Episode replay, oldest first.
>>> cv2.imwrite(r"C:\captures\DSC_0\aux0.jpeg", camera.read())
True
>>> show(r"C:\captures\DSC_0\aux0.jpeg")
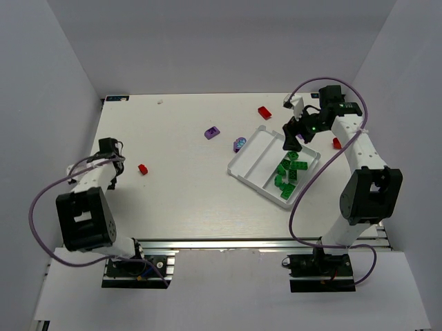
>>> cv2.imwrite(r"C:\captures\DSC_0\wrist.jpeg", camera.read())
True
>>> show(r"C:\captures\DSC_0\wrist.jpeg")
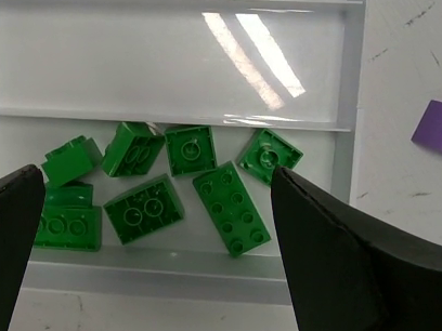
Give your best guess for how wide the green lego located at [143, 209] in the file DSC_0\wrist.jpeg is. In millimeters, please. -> 35 millimeters.
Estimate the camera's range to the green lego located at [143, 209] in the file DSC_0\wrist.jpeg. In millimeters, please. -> 299 millimeters.
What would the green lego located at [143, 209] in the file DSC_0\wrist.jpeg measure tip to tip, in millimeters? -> 50 millimeters.
